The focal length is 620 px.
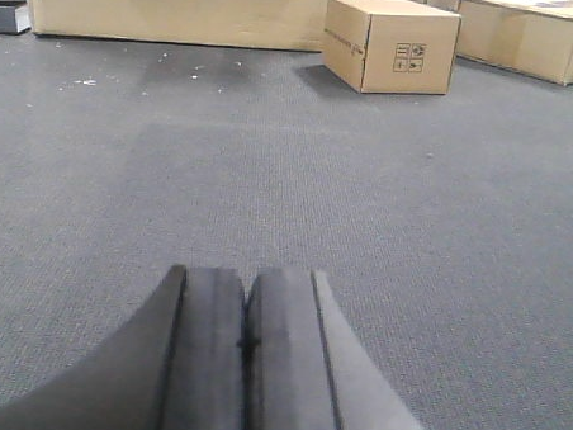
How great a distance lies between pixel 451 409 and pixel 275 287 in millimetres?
214

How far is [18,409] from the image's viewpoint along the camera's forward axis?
2.88 inches

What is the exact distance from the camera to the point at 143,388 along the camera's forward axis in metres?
0.079

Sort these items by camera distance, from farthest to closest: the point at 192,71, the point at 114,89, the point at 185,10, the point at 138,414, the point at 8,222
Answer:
the point at 185,10 → the point at 192,71 → the point at 114,89 → the point at 8,222 → the point at 138,414

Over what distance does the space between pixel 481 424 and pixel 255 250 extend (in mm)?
168

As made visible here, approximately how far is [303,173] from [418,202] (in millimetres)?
95

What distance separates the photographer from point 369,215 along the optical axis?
46.5 cm

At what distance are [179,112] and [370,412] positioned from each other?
0.581 meters

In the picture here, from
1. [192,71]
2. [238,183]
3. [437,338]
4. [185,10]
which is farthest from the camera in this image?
[185,10]

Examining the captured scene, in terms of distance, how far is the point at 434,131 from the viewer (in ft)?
2.127

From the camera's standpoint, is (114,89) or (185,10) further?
(185,10)

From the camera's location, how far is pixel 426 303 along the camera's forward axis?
370mm

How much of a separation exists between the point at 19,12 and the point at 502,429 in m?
0.858

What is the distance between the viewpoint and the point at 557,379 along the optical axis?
323 millimetres

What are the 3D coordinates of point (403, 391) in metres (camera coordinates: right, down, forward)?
(0.053, 0.081, 0.301)

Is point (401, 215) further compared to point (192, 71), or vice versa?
point (192, 71)

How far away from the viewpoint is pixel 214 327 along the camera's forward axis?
0.100 meters

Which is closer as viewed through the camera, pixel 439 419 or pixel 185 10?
pixel 439 419

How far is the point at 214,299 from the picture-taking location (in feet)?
0.351

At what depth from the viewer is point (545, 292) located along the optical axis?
0.394m

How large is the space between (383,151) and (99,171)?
25.8 centimetres

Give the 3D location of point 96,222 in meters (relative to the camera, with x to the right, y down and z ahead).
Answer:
(-0.127, 0.005, 0.415)

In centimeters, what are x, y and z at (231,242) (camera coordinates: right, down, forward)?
(-3.6, 1.8, 40.9)
